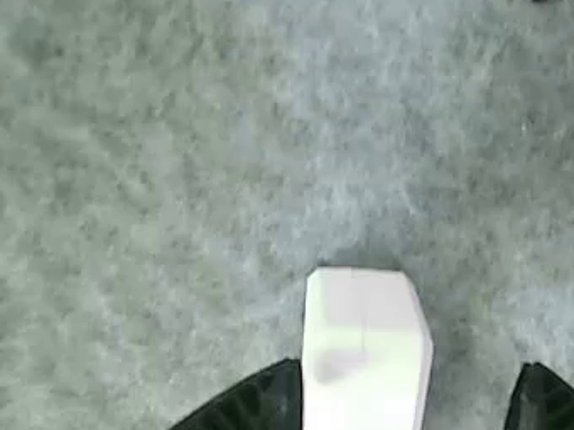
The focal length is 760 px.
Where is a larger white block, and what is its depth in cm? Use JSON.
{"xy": [367, 344], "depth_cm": 12.1}
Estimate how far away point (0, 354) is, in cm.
16.2
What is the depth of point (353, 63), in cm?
13.6
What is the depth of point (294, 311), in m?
0.157
